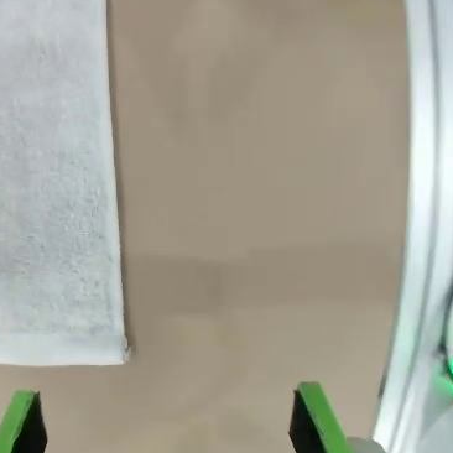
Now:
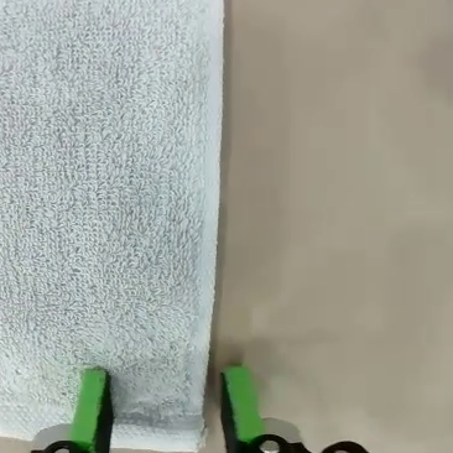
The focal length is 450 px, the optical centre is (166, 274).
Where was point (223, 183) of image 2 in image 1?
[115, 173]
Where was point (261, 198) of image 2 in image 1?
[141, 181]
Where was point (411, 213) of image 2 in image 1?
[251, 181]
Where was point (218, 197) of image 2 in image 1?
[113, 182]
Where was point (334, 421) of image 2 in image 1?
[223, 339]
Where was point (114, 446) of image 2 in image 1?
[66, 363]
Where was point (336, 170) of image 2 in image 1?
[189, 157]
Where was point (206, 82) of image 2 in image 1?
[99, 111]
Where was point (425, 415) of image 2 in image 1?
[301, 336]
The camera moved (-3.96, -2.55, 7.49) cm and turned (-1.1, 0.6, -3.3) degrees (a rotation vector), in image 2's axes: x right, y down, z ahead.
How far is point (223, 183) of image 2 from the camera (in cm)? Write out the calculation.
Match in image 1: (115, 173)
Lens distortion: small
With the camera's turn undone = (115, 173) rotated by (1.1, -0.6, 3.3) degrees = (116, 161)
Shift in x = 116 − 223 = -107 px
Pixels from centre = 116 − 166 = -50 px
Depth = (focal length × move right − pixels from centre × move ahead) ÷ shift = (450 × (-3.96) − (-50) × 7.49) ÷ (-107) = (-1782 − (-374.5)) ÷ (-107) = -1407.5 ÷ (-107) = 13.2 cm
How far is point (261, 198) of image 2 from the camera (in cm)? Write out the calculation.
Match in image 1: (141, 181)
Lens distortion: small
With the camera's turn undone = (141, 181) rotated by (1.1, -0.6, 3.3) degrees = (142, 170)
Shift in x = 142 − 261 = -119 px
Pixels from centre = 142 − 166 = -24 px
Depth = (focal length × move right − pixels from centre × move ahead) ÷ shift = (450 × (-3.96) − (-24) × 7.49) ÷ (-119) = (-1782 − (-179.76)) ÷ (-119) = -1602.24 ÷ (-119) = 13.5 cm
